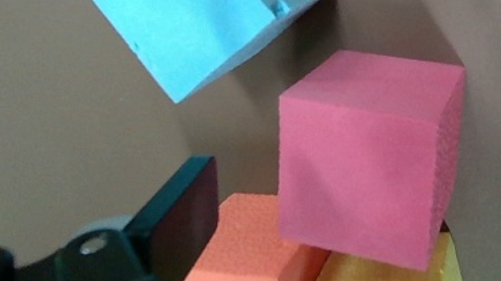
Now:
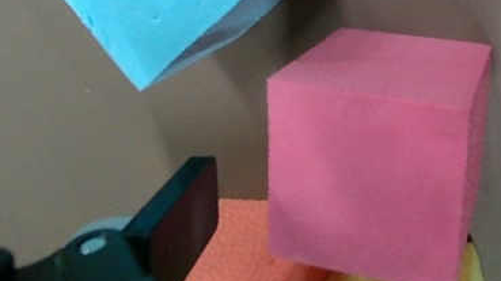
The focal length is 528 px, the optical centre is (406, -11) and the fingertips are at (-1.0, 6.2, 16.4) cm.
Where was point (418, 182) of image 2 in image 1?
[398, 180]
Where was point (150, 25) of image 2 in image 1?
[185, 51]
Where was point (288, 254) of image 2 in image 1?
[294, 238]
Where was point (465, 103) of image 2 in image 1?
[436, 117]
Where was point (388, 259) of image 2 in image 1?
[374, 242]
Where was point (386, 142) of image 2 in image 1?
[373, 148]
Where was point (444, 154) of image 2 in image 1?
[419, 157]
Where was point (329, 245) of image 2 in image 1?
[327, 230]
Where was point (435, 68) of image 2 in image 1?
[415, 87]
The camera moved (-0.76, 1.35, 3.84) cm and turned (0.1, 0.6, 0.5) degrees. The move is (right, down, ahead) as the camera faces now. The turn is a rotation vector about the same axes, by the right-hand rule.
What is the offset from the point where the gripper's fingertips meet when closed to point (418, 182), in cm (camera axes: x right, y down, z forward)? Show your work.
Same point in image 1: (398, 180)
Lens distortion: small
With the camera's turn undone = (398, 180) rotated by (-0.1, -0.6, -0.5) degrees = (394, 181)
Shift in x = 394 − 418 = -24 px
Pixels from centre = 394 − 406 = -12 px
Depth = (focal length × move right − pixels from centre × move ahead) / shift = (528 × (-0.76) − (-12) × 3.84) / (-24) = (-401.28 − (-46.08)) / (-24) = -355.2 / (-24) = 14.8 cm
Right of the camera = (x − centre x) × depth / focal length = (418 − 406) × 14.8 / 528 = 0.3 cm
Down from the camera = (y − centre y) × depth / focal length = (182 − (-11)) × 14.8 / 528 = 5.4 cm
From the fingertips = (right, down, depth) − fingertips = (0.3, 5.4, 14.8) − (-1.0, 6.2, 16.4) = (1.3, -0.8, -1.6) cm
Between the fingers? yes
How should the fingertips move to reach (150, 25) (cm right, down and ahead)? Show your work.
Same point in image 1: (185, 51)
Lens distortion: small
With the camera's turn undone = (185, 51) rotated by (-0.1, -0.6, -0.5) degrees = (179, 54)
Shift in x = 179 − 150 = 29 px
Pixels from centre = 179 − 406 = -227 px
Depth = (focal length × move right − pixels from centre × move ahead) / shift = (528 × (-0.76) − (-227) × 3.84) / 29 = (-401.28 − (-871.68)) / 29 = 470.4 / 29 = 16.2 cm
Right of the camera = (x − centre x) × depth / focal length = (150 − 406) × 16.2 / 528 = -7.9 cm
Down from the camera = (y − centre y) × depth / focal length = (25 − (-11)) × 16.2 / 528 = 1.1 cm
From the fingertips = (right, down, depth) − fingertips = (-7.9, 1.1, 16.2) − (-1.0, 6.2, 16.4) = (-6.9, -5.1, -0.2) cm
Between the fingers? no
